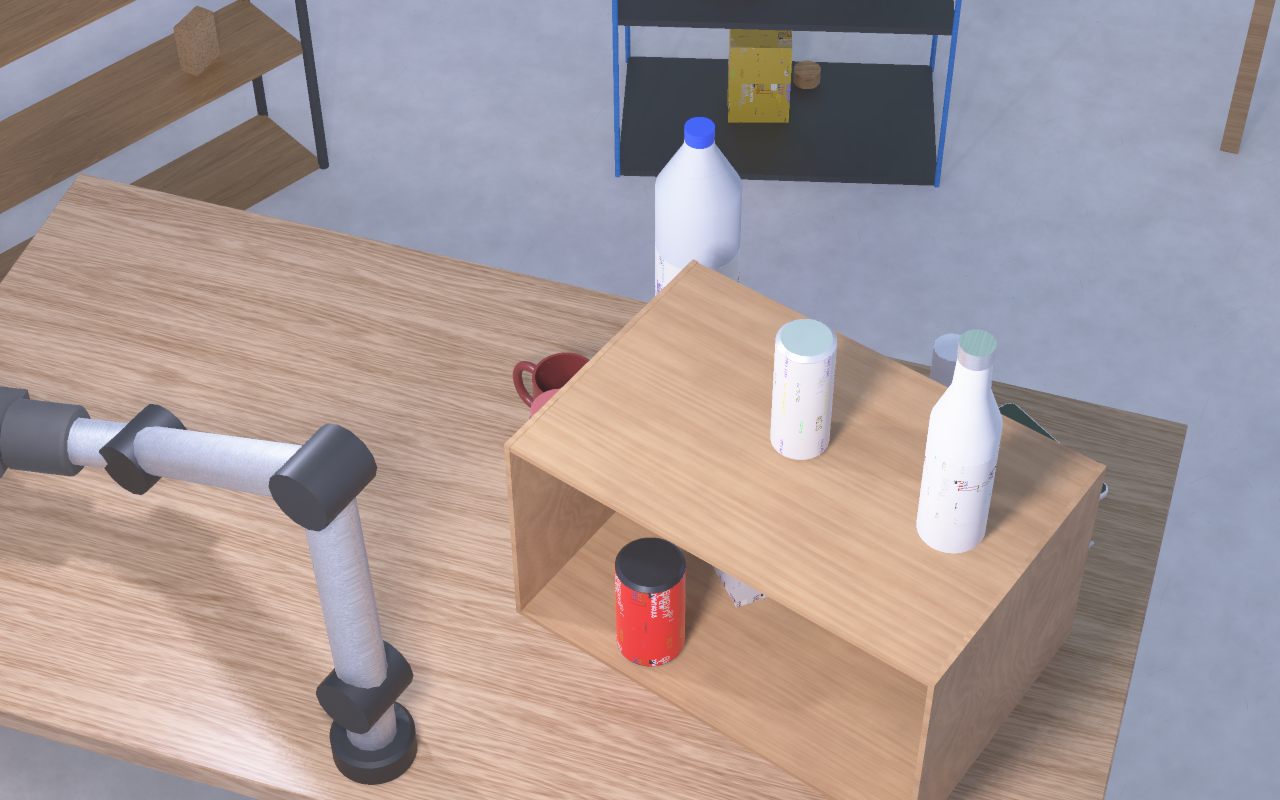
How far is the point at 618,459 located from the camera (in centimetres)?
208.4

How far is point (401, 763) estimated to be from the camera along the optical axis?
7.012ft

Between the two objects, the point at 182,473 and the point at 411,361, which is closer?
the point at 182,473

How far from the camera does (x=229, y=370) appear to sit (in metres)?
2.501

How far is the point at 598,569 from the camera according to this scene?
2.308 metres

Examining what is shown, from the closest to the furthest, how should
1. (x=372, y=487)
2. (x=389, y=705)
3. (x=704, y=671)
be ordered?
1. (x=389, y=705)
2. (x=704, y=671)
3. (x=372, y=487)

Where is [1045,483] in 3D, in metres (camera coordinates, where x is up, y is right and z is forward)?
(-0.074, 0.359, 2.062)

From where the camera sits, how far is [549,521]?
223.6 centimetres

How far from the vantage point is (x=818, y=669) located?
2225 millimetres

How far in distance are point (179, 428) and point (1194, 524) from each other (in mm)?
1640

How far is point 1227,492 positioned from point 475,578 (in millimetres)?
1444

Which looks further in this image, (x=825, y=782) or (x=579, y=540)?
(x=579, y=540)

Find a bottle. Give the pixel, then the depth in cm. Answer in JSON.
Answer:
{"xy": [961, 451], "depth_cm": 191.2}

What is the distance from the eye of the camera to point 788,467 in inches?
81.76

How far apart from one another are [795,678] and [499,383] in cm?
49.0

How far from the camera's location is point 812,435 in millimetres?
2055

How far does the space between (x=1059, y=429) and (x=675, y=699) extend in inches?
20.93

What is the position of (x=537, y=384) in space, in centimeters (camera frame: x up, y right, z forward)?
(1.6, -10.5, 238.5)
